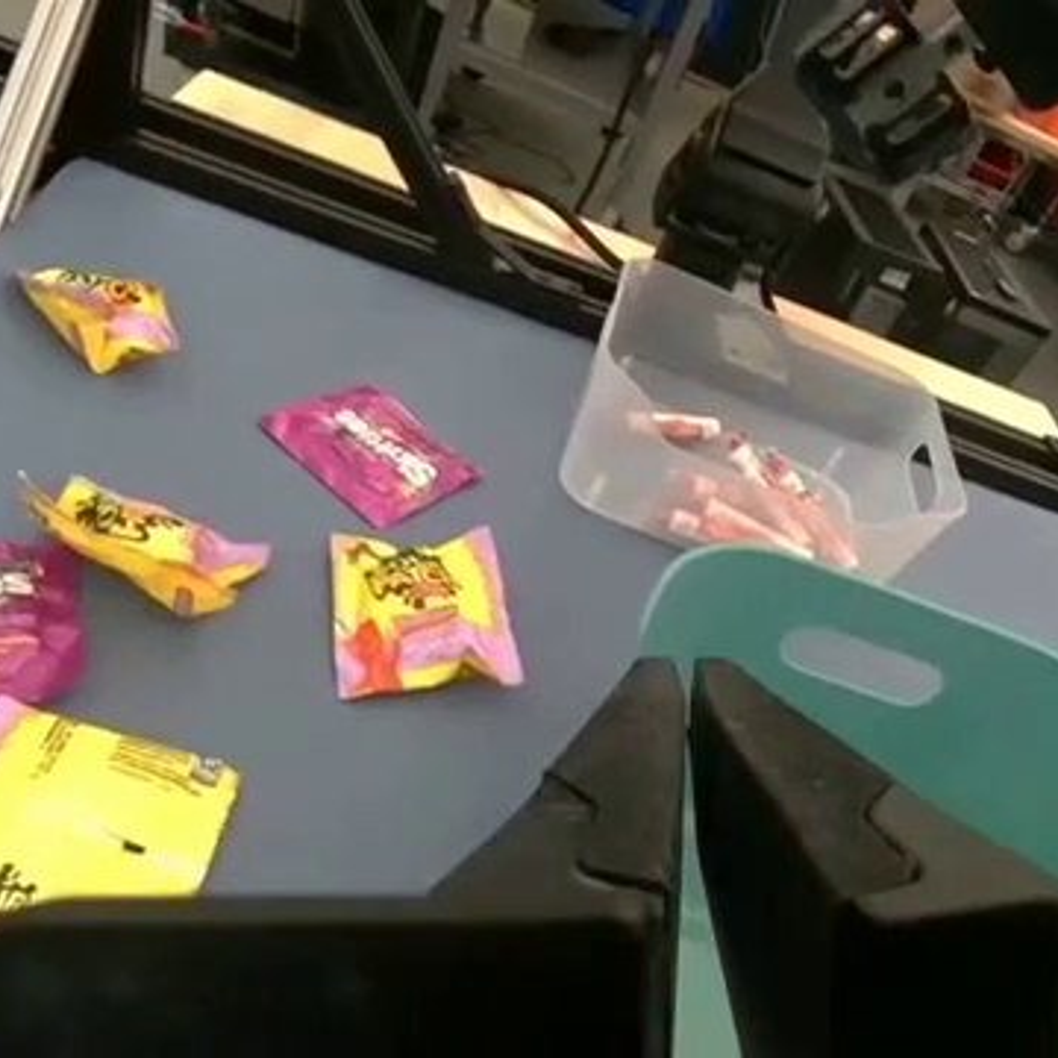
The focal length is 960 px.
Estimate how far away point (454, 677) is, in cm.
36.7
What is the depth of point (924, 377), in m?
0.775
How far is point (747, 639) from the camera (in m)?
0.317
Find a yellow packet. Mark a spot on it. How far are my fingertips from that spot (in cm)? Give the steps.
Where the fingertips would meet: pixel (690, 696), depth ≈ 10.9 cm
Yellow packet: pixel (189, 568), depth ≈ 32.5 cm
Ahead = object depth − fingertip depth = 32.5 − 10.9 = 21.6 cm
Right of the fingertips ≈ -15.0 cm
Down from the fingertips ≈ -0.6 cm
Distance = √(ahead² + right² + down²) = √(21.6² + (-15.0)² + (-0.6)²) = 26.3 cm
